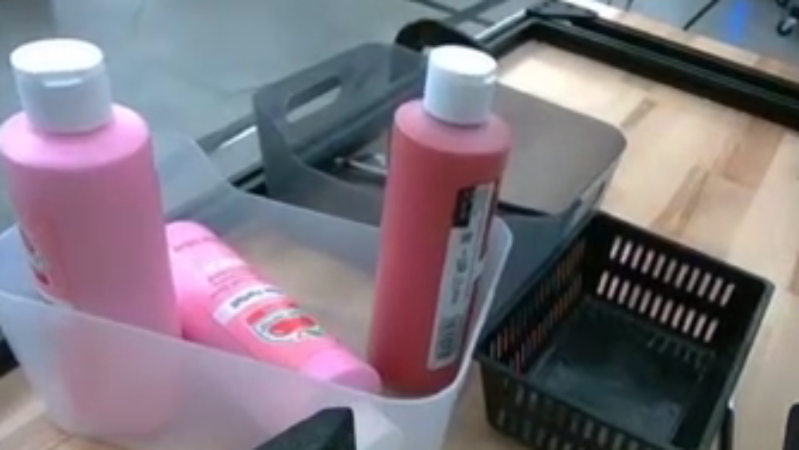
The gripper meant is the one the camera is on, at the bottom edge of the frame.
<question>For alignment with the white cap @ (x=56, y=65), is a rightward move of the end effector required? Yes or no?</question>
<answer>No</answer>
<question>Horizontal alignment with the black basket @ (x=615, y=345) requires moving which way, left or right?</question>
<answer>Right</answer>
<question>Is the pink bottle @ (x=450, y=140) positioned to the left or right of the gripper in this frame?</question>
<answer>Left</answer>
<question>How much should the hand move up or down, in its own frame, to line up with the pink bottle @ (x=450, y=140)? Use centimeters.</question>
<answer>Up by 1 centimetre</answer>
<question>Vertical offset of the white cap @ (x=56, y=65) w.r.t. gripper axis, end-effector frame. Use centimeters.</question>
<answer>Up by 4 centimetres</answer>
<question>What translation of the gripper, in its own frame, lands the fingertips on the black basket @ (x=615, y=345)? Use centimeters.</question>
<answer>Right by 5 centimetres / down by 12 centimetres / forward by 32 centimetres</answer>
